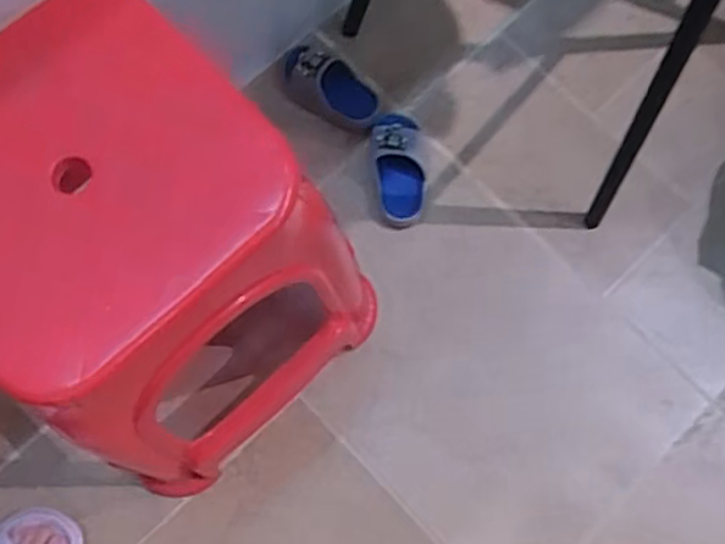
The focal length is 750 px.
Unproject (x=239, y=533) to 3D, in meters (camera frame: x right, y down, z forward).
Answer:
(-0.163, 0.348, 0.995)

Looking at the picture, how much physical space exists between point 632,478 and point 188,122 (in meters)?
0.742

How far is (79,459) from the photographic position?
101.2cm

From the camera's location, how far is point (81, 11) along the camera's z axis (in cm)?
63.1

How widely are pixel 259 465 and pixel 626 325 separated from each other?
1.785ft

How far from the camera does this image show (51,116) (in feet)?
2.073

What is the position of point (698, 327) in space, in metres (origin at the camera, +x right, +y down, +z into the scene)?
(0.466, 0.077, 1.037)

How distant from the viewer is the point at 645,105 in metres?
0.794

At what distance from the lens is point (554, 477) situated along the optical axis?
0.994 meters

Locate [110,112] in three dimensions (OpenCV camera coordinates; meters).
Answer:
(-0.208, -0.132, 0.619)

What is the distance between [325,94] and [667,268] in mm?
556

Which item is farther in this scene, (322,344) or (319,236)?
(322,344)

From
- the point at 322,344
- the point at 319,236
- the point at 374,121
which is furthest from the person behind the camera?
the point at 374,121

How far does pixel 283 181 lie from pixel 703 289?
0.704 metres

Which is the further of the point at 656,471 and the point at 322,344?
the point at 656,471

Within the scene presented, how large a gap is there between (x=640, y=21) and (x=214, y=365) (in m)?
0.811

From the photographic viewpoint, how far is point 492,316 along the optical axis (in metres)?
1.070

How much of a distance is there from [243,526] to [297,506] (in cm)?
7.6

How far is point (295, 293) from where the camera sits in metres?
1.008

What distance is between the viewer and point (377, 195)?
1.064 meters

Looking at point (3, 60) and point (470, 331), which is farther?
point (470, 331)

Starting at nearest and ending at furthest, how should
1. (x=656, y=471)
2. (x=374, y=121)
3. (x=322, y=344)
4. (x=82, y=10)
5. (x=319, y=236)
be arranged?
(x=82, y=10), (x=319, y=236), (x=322, y=344), (x=656, y=471), (x=374, y=121)

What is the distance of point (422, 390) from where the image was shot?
104.3cm
